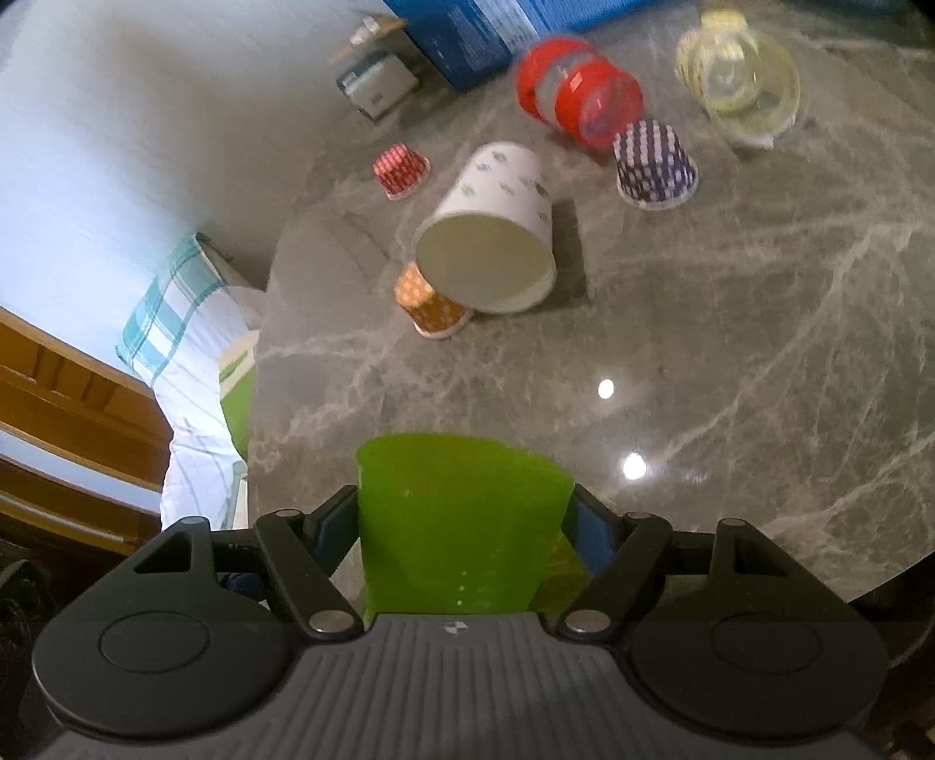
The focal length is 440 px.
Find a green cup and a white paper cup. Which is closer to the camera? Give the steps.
Green cup: at (459, 515), depth ≈ 10.7 cm
White paper cup: at (485, 244), depth ≈ 19.9 cm
Compare the depths: 10.7 < 19.9
Closer to the camera: green cup
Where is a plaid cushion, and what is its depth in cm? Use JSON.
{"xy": [186, 278], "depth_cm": 70.9}
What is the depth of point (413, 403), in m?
0.254
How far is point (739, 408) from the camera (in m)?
0.150
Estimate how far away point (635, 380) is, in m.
0.183
